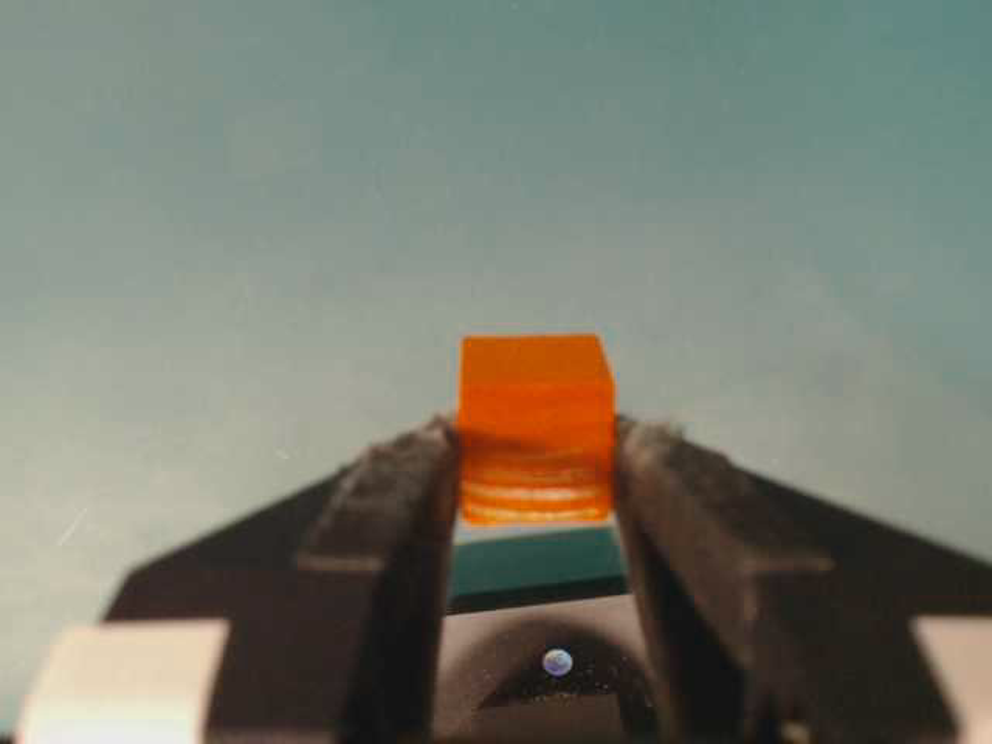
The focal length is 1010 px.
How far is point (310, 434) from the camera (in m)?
0.33
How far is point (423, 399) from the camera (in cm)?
32.1
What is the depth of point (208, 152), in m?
0.29
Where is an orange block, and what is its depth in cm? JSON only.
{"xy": [535, 394], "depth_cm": 14.0}
